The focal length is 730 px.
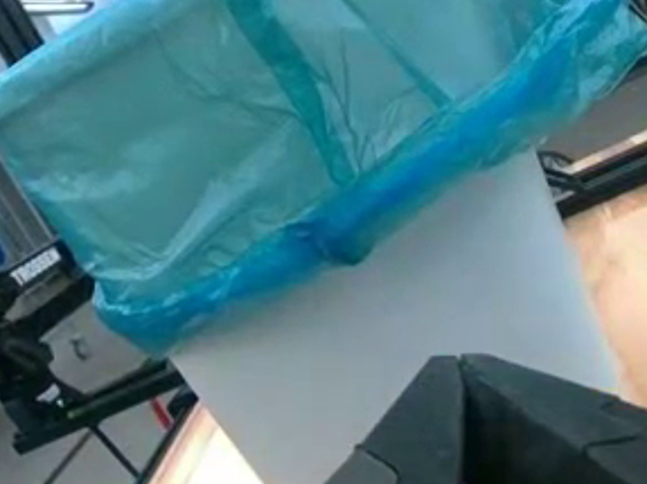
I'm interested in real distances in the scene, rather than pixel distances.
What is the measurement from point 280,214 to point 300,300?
0.03m

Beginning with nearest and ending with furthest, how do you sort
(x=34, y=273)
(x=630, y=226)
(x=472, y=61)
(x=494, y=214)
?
(x=472, y=61)
(x=494, y=214)
(x=630, y=226)
(x=34, y=273)

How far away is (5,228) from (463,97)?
5138mm

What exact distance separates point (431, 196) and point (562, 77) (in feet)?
0.17

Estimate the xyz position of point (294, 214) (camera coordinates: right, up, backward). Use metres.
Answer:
(-0.008, 0.008, -0.227)

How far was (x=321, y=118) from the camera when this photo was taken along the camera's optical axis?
215mm

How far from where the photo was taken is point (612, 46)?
230mm

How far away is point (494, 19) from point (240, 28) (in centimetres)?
7.5

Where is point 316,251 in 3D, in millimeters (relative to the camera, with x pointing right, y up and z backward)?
(-2, -3, -221)

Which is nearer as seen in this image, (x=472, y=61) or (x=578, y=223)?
(x=472, y=61)

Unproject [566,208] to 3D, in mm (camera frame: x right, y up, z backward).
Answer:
(249, 34, -728)

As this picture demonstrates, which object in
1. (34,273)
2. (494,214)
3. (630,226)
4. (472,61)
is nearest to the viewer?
(472,61)

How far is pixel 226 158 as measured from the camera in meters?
0.23

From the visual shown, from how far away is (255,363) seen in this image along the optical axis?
0.26 meters

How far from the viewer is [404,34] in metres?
0.21

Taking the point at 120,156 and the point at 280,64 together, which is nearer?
the point at 280,64

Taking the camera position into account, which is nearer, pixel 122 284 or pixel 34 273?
pixel 122 284

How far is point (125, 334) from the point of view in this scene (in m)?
0.27

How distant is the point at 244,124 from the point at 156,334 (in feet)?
0.27

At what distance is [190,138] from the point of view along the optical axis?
0.23 metres

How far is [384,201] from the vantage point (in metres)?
0.21

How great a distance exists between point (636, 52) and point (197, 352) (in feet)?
0.60

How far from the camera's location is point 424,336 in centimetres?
24.4
